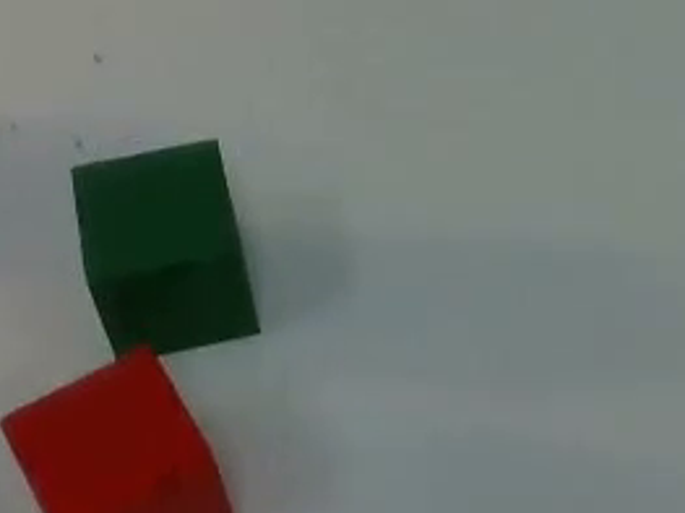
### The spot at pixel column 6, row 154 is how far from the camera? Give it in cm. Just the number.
62.1

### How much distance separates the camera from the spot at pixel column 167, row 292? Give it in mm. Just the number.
531

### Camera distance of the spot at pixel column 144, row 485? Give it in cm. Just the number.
47.0

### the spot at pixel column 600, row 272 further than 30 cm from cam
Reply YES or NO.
YES.

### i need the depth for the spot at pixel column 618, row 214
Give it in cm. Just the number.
57.8

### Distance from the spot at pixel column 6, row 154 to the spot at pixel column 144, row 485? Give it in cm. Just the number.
19.7

